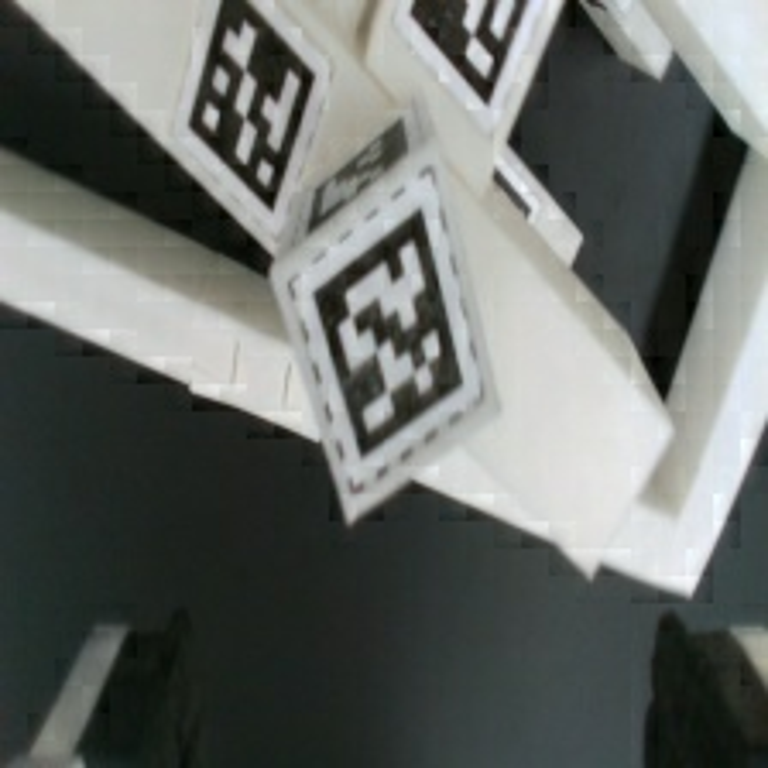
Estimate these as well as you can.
[request] Give your best guess for how wide the tagged cube at (378, 306) is.
[reply] Roughly 3.0 centimetres
[request] How far does the tagged cube at (378, 306) lie from the point of view of this shot?
[reply] Roughly 9.1 centimetres
